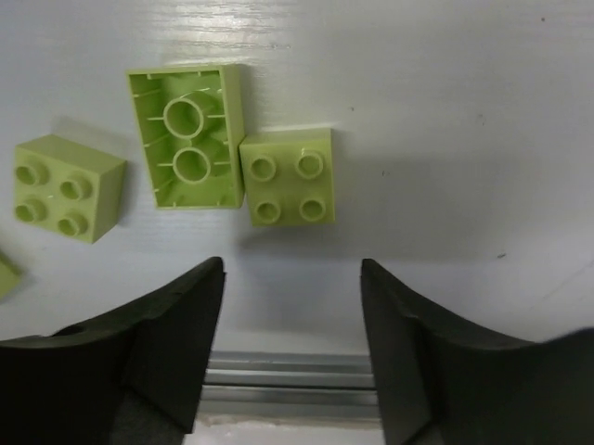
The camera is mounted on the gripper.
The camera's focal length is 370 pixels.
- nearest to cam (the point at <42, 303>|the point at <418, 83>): The point at <418, 83>.
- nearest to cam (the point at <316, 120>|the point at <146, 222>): The point at <316, 120>.
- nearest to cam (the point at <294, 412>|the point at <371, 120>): The point at <371, 120>.
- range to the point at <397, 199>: 5.8 in.
